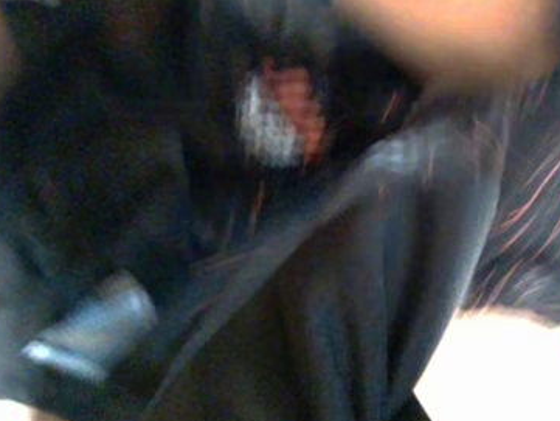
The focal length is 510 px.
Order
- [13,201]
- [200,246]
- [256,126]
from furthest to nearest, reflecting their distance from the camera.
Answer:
[256,126], [200,246], [13,201]

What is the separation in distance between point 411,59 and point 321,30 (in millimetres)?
73

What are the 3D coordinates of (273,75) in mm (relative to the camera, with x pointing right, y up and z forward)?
(-2, 71, 268)

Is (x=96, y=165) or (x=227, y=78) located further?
(x=227, y=78)

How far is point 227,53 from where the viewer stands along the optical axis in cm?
25.5

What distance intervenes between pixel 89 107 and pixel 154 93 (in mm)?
28

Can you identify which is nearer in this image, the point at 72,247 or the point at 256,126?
the point at 72,247

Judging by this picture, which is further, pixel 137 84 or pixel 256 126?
pixel 256 126

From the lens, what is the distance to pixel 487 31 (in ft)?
1.179

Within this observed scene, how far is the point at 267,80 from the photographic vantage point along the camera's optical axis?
0.267 metres

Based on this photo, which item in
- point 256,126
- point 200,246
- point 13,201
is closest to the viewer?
point 13,201

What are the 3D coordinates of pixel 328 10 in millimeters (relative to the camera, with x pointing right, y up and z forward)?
(28, 114, 285)

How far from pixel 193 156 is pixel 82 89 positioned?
53 millimetres

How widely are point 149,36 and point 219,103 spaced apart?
0.140 feet

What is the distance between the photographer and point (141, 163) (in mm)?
233

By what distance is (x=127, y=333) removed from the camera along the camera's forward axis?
0.730ft

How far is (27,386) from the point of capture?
0.706ft

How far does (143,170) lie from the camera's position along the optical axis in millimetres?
233

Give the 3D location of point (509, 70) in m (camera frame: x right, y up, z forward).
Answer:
(0.181, 0.110, 0.373)

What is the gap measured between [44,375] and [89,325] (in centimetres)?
2.5

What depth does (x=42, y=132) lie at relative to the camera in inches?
8.58

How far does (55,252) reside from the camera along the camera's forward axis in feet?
0.716

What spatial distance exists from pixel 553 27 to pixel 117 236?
0.390m
